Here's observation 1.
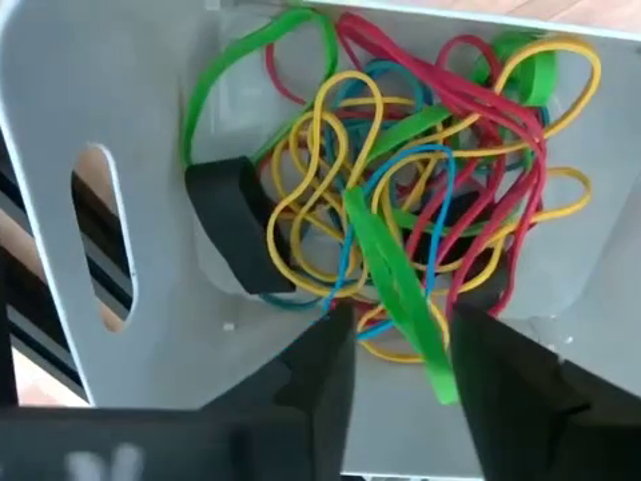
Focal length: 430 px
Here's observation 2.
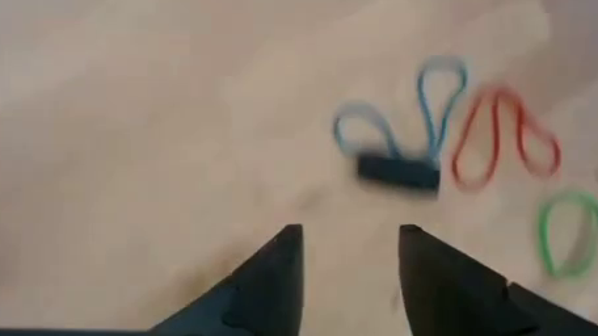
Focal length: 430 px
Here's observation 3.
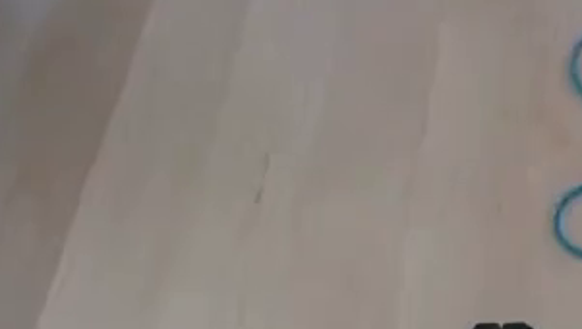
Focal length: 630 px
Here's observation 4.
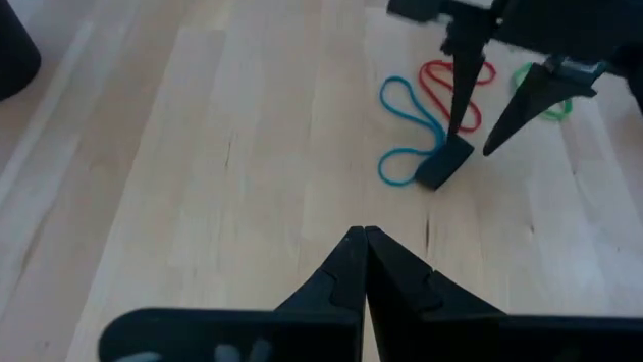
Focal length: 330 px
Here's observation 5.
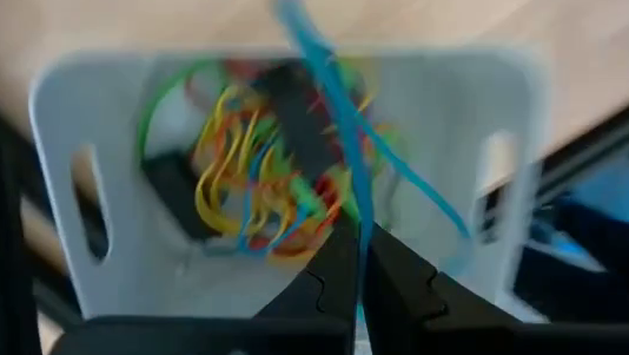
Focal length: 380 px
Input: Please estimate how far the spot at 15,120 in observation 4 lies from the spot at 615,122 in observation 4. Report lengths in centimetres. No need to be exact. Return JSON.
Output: {"answer_cm": 55}
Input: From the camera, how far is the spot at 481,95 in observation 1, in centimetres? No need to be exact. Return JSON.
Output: {"answer_cm": 12}
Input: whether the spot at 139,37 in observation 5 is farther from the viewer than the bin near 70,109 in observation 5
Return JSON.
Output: {"answer": true}
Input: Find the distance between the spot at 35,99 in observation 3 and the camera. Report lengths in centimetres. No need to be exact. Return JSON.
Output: {"answer_cm": 32}
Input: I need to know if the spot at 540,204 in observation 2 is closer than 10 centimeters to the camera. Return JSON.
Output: {"answer": false}
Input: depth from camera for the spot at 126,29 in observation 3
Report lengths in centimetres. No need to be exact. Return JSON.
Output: {"answer_cm": 33}
